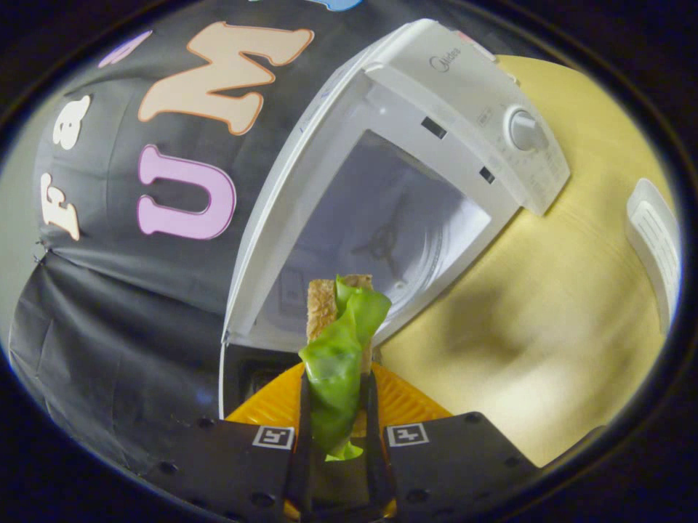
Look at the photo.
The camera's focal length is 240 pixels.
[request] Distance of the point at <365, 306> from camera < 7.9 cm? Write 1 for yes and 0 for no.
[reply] 0
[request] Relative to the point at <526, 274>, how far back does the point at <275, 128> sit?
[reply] 19.0 cm
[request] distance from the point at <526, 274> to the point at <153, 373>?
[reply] 107.3 cm
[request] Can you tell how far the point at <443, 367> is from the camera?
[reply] 26.0 cm
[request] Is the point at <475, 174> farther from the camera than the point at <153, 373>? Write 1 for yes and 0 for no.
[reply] 0
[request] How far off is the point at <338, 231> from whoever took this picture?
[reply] 42.8 cm
